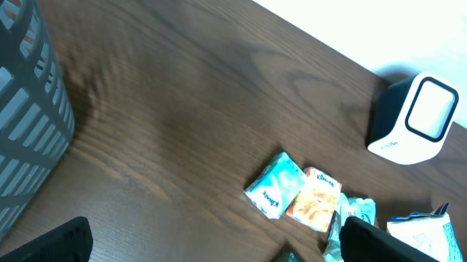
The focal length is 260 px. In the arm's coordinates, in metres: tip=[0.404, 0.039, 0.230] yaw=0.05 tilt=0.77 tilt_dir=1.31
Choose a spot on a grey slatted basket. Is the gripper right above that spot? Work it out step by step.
Grey slatted basket: pixel (14, 109)
Going straight down, the gripper lands at: (156, 217)
Error right in the image ~ -0.103 m
Error up in the image ~ 0.065 m
Image right, in the arm's axes = (cos(yaw), sin(yaw)) = (cos(0.05), sin(0.05)) = (0.999, 0.050)
Image up, in the arm's axes = (-sin(yaw), cos(yaw)) = (-0.050, 0.999)
Move = error right * image right + error up * image up = -0.103 * (0.999, 0.050) + 0.065 * (-0.050, 0.999) = (-0.106, 0.060) m
New position = tip + move = (0.404, 0.039) + (-0.106, 0.060) = (0.298, 0.099) m
Distance to move = sqrt((-0.106)**2 + 0.060**2) = 0.122 m
Lined up (within 0.02 m)? 0.122 >= 0.02, so no
